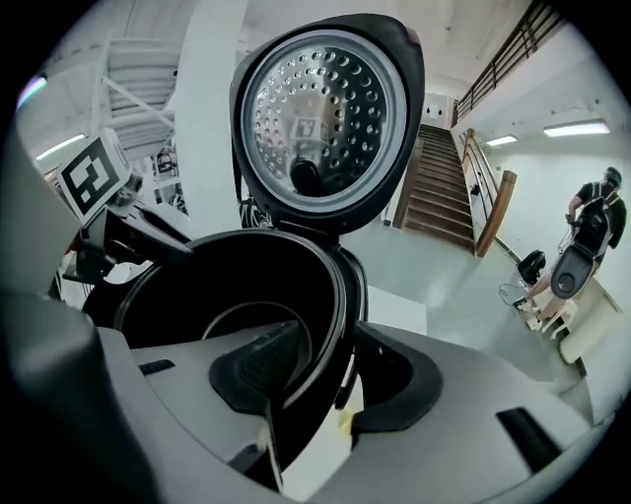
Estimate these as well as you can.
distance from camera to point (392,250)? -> 168.6 cm
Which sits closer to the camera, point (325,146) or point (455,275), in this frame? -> point (325,146)
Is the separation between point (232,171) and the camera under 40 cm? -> no
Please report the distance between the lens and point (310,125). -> 14.7 cm
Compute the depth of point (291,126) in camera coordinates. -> 15.6 cm
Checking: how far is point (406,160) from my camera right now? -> 11.6 cm
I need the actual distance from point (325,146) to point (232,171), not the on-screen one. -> 82.9 cm
